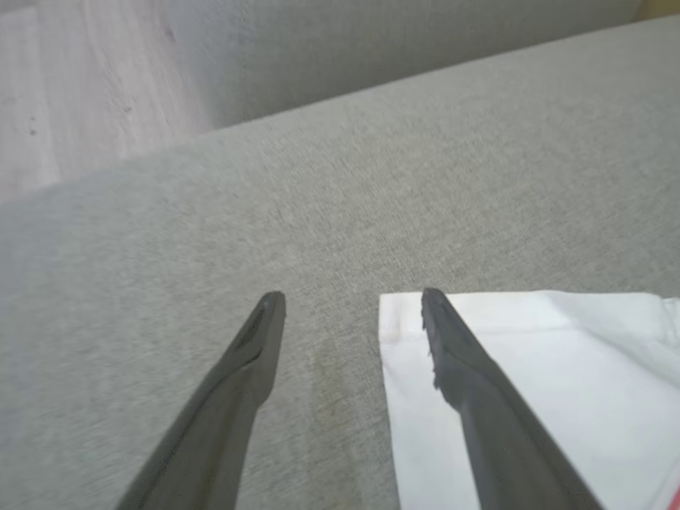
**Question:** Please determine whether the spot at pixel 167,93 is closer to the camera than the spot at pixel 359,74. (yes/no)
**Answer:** No.

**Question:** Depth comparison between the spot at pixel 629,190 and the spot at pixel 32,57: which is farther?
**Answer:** The spot at pixel 32,57.

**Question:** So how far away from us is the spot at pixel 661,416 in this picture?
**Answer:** 112 millimetres.

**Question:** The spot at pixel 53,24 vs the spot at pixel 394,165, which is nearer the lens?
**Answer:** The spot at pixel 394,165.

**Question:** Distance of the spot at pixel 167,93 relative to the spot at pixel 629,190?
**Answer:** 708 millimetres.

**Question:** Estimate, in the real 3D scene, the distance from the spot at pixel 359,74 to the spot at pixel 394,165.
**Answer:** 211 millimetres.

